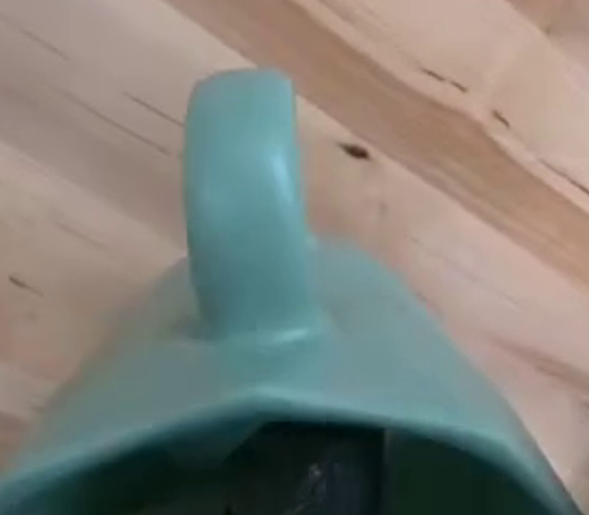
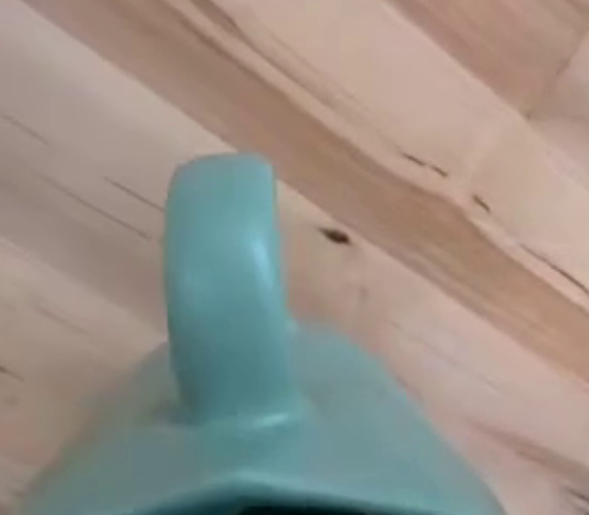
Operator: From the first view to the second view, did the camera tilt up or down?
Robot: up
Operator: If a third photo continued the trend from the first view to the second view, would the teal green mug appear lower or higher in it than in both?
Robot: lower
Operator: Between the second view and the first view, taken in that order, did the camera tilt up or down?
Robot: down
